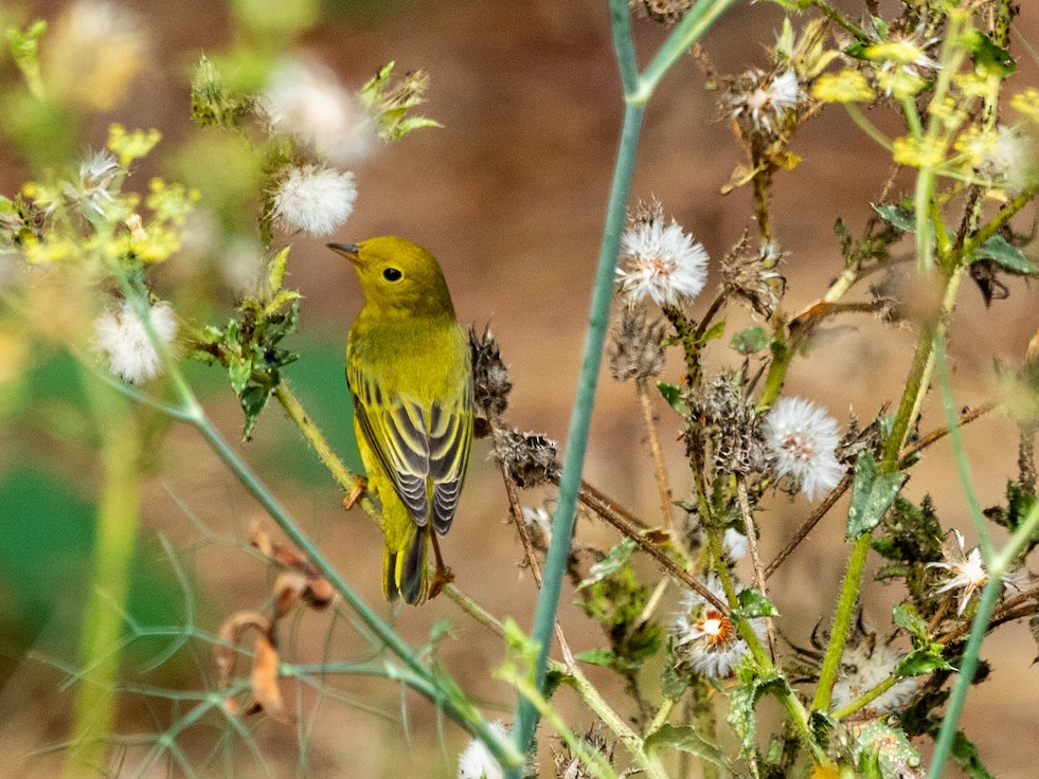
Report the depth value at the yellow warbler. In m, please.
0.586 m.
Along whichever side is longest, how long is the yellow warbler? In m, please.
0.108 m.
